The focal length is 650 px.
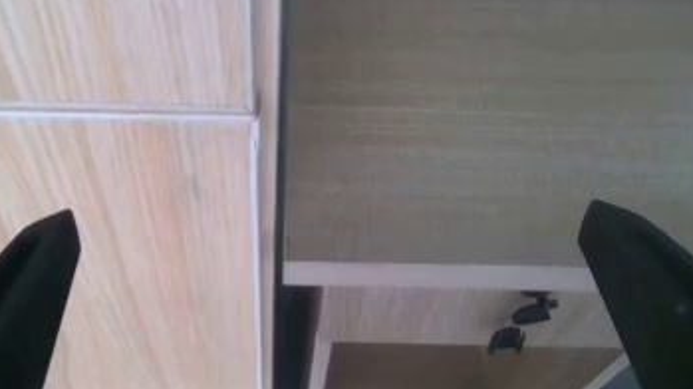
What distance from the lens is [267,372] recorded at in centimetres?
51.5

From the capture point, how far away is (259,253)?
1.214 feet

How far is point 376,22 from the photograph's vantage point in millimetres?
502

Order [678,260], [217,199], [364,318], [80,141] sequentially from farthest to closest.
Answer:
[364,318] → [217,199] → [80,141] → [678,260]

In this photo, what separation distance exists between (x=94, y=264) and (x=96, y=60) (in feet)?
0.518

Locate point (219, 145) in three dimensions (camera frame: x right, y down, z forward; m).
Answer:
(-0.060, -0.022, 0.301)

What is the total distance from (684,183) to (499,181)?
0.117 metres

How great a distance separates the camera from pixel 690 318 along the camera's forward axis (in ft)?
0.338

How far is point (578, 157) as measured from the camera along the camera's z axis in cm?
44.1

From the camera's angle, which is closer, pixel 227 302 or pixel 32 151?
pixel 32 151

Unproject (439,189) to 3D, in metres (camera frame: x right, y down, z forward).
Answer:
(0.054, -0.002, 0.411)

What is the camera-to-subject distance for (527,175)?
0.426 meters

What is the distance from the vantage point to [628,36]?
52.4 cm

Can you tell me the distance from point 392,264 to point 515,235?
7.7 cm

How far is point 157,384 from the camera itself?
52.0 cm

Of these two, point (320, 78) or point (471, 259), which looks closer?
point (471, 259)

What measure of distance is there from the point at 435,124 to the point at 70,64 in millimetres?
252

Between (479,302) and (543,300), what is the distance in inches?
1.49

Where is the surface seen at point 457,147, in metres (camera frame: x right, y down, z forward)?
(0.068, -0.028, 0.434)

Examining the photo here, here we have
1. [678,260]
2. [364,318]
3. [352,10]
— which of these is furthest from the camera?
[352,10]

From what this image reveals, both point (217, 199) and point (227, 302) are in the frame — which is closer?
point (217, 199)

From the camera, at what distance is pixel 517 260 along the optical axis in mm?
385

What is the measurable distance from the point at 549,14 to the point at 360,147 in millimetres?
207
